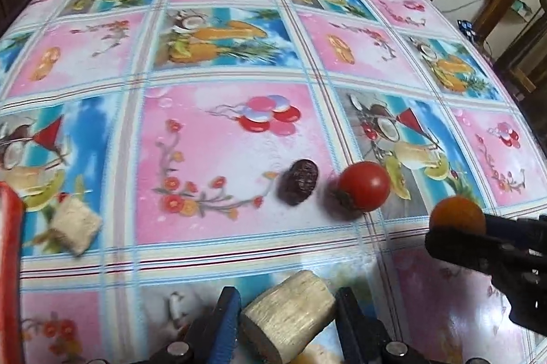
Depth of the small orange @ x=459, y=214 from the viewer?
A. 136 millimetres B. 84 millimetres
A. 136 millimetres
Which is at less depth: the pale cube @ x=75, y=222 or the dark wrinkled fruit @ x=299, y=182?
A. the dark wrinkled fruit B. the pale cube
B. the pale cube
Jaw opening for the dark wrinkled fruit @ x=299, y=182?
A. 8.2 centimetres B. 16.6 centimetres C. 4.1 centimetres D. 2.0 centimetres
D. 2.0 centimetres
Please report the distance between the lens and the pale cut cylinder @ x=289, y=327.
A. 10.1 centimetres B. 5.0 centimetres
A. 10.1 centimetres
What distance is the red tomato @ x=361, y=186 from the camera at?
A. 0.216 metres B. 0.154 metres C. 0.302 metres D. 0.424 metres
B. 0.154 metres
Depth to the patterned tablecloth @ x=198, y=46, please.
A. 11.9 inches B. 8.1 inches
B. 8.1 inches
